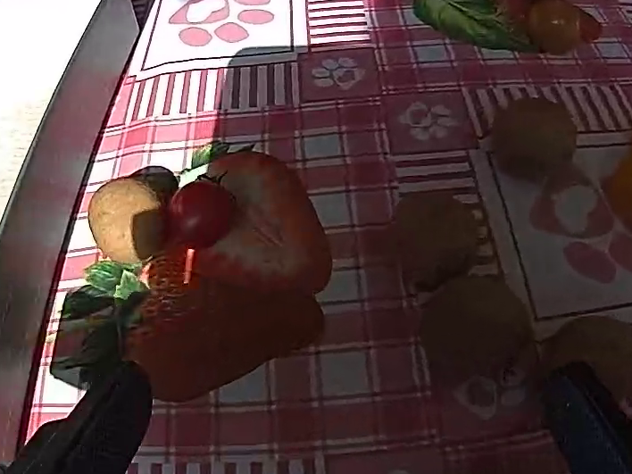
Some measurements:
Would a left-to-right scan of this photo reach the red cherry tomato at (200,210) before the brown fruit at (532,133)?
yes
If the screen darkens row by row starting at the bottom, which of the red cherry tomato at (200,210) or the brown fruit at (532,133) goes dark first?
the red cherry tomato
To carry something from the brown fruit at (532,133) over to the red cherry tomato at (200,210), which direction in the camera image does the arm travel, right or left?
left
